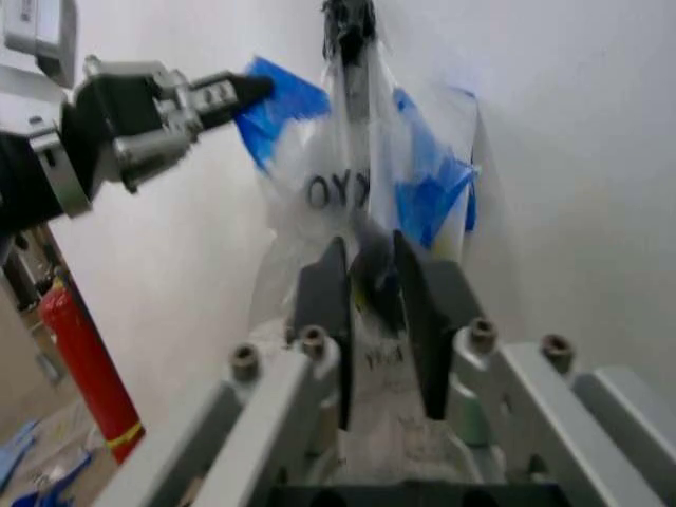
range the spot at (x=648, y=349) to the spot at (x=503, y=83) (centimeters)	29.3
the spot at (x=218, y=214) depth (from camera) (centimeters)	57.9
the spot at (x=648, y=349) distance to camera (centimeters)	40.2
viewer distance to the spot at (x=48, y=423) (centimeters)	135.0
